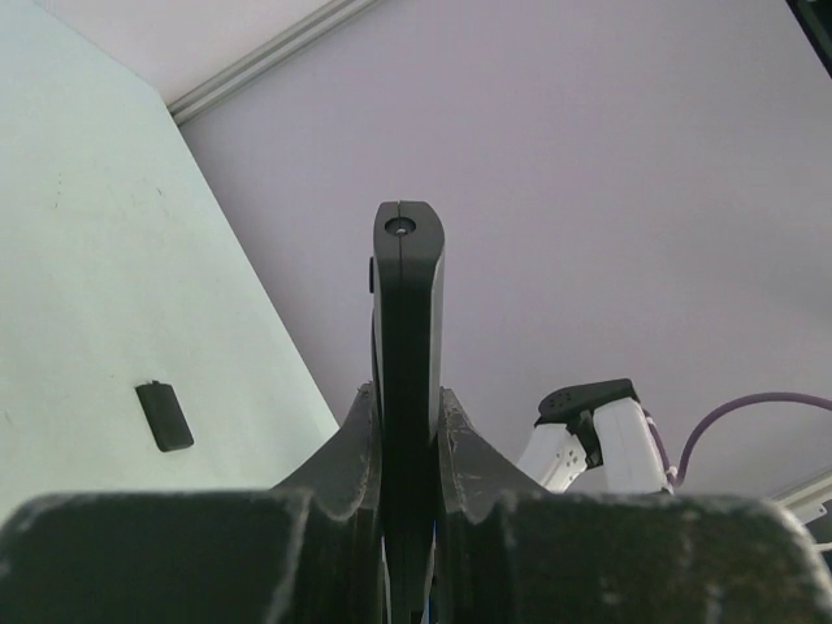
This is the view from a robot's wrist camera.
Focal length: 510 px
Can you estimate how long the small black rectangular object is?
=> 2.3 inches.
